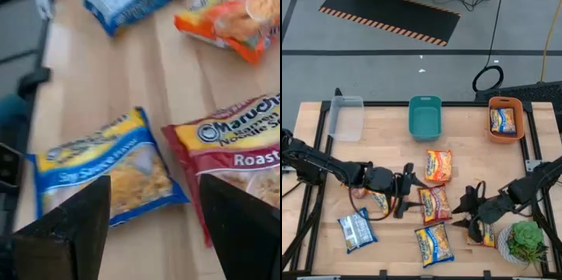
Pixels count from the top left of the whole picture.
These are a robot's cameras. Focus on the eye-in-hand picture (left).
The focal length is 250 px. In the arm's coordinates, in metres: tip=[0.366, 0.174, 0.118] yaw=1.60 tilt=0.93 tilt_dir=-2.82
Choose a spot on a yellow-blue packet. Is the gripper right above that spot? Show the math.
Yellow-blue packet: at (102, 166)
Spot straight below the gripper: (197, 231)
Error right in the picture ≈ -0.069 m
Error up in the picture ≈ 0.053 m
Picture right, in the arm's axes = (cos(yaw), sin(yaw)) = (cos(1.60), sin(1.60)) = (-0.029, 1.000)
Picture up, in the arm's axes = (-sin(yaw), cos(yaw)) = (-1.000, -0.029)
Move = error right · picture right + error up · picture up = -0.069 · (-0.029, 1.000) + 0.053 · (-1.000, -0.029) = (-0.051, -0.071) m
Target = tip + move = (0.366, 0.174) + (-0.051, -0.071) = (0.315, 0.103) m
Distance to move = √((-0.051)² + (-0.071)²) = 0.087 m
Lined up (within 0.02 m)? 0.087 ≥ 0.02, so no
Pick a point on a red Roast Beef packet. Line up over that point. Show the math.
Red Roast Beef packet: at (273, 148)
Spot straight below the gripper: (197, 231)
Error right in the picture ≈ 0.069 m
Error up in the picture ≈ 0.052 m
Picture right, in the arm's axes = (cos(yaw), sin(yaw)) = (cos(1.60), sin(1.60)) = (-0.029, 1.000)
Picture up, in the arm's axes = (-sin(yaw), cos(yaw)) = (-1.000, -0.029)
Move = error right · picture right + error up · picture up = 0.069 · (-0.029, 1.000) + 0.052 · (-1.000, -0.029) = (-0.054, 0.067) m
Target = tip + move = (0.366, 0.174) + (-0.054, 0.067) = (0.312, 0.241) m
Distance to move = √((-0.054)² + 0.067²) = 0.086 m
Lined up to begin with (within 0.02 m)? 0.086 ≥ 0.02, so no
